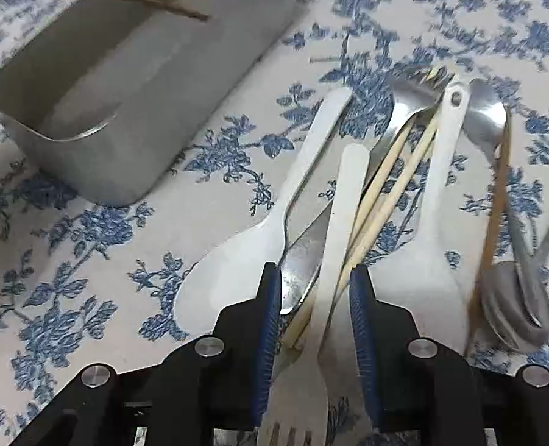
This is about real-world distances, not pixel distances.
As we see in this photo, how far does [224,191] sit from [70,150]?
0.252 feet

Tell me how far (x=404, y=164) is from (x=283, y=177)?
63 mm

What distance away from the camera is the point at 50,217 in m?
0.184

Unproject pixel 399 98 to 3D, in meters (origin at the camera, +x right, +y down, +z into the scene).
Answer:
(0.067, -0.067, 0.187)

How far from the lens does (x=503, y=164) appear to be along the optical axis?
175 millimetres

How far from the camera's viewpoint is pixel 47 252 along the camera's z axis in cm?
17.3

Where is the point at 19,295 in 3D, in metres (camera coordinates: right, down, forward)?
(-0.135, 0.041, 0.162)

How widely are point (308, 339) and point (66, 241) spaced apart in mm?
131

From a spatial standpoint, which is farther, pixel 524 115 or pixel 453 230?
pixel 524 115

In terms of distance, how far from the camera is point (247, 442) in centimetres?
12.9

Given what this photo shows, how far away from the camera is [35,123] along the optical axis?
213mm

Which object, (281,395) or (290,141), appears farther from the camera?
(290,141)

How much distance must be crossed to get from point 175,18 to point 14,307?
0.237m

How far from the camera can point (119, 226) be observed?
17.8cm

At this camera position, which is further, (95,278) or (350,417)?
(95,278)

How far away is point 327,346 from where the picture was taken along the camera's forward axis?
0.145 meters

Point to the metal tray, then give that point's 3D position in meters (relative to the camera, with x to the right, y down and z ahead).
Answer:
[147, 114], at (-0.058, -0.047, 0.157)

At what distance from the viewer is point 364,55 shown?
0.227 metres
